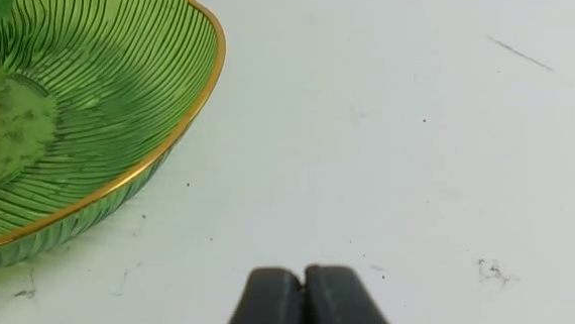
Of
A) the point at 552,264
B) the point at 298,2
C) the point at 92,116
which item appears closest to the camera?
the point at 552,264

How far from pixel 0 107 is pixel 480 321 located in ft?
0.774

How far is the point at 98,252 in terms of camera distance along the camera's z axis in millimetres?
346

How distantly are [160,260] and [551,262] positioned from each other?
145mm

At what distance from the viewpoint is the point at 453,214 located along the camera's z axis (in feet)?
1.203

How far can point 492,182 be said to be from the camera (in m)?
0.384

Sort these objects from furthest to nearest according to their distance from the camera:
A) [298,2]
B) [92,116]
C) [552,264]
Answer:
1. [298,2]
2. [92,116]
3. [552,264]

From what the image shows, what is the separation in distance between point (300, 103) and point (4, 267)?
156 mm

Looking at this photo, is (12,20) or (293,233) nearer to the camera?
(293,233)

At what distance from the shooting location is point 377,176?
38.6cm

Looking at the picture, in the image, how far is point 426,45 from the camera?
47.4 cm

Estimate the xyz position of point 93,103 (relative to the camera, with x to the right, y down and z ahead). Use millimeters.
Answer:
(-89, -27, 417)

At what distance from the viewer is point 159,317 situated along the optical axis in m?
0.321

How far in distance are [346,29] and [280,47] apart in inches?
1.60

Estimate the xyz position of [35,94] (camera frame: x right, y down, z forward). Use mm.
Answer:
(-118, -32, 427)

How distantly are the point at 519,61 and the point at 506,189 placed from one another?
0.106 m

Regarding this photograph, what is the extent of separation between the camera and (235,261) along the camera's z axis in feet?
1.125

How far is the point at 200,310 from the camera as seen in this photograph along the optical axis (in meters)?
0.324

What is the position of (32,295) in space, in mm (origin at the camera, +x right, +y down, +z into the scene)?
(-91, 47, 329)

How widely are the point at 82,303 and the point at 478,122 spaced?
196 millimetres

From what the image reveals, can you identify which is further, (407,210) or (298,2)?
(298,2)

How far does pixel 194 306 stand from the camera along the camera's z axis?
12.82 inches

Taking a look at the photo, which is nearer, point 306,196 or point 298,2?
point 306,196
